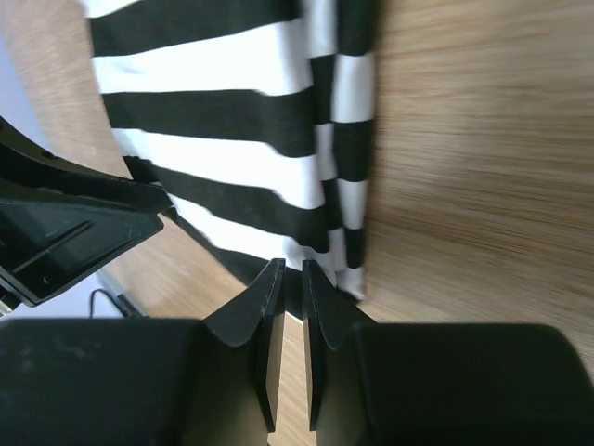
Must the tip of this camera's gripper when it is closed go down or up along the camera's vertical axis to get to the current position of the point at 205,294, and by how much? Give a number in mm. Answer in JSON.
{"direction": "down", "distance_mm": 42}

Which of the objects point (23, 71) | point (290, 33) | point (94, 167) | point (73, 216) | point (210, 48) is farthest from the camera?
point (23, 71)

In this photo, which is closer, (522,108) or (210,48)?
(522,108)

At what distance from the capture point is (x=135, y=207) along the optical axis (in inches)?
7.99

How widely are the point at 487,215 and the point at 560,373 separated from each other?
0.252 ft

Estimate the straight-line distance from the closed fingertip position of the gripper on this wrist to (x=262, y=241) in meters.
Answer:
0.02

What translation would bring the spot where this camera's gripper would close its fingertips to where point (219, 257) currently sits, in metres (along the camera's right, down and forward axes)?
(-0.040, 0.001, 0.048)

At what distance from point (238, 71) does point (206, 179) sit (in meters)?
0.06

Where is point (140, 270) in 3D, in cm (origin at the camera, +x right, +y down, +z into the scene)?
(-19.8, 6.1, 45.5)

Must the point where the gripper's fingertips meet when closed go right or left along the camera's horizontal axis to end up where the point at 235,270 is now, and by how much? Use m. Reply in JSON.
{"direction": "left", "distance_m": 0.030}

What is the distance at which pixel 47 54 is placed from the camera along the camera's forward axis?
390 mm

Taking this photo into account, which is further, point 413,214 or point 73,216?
point 73,216

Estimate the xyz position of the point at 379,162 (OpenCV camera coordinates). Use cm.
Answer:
(2.7, -2.0, 12.1)

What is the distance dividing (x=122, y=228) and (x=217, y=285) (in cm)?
9.4

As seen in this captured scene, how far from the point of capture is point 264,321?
86 mm

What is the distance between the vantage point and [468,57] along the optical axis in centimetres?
8.9

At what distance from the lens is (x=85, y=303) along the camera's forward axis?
32.56 inches

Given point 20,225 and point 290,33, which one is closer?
point 290,33

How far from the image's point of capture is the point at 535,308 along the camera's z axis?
0.330ft

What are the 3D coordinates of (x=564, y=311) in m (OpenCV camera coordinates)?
(0.070, 0.024, 0.095)

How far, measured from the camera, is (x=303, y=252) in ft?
0.47

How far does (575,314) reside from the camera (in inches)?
3.68

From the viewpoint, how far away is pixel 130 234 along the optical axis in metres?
0.21

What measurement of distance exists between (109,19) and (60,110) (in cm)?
33.7

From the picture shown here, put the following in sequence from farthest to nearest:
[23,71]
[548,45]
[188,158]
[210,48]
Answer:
[23,71]
[188,158]
[210,48]
[548,45]

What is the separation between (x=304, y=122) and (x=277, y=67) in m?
0.02

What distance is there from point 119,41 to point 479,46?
6.67 inches
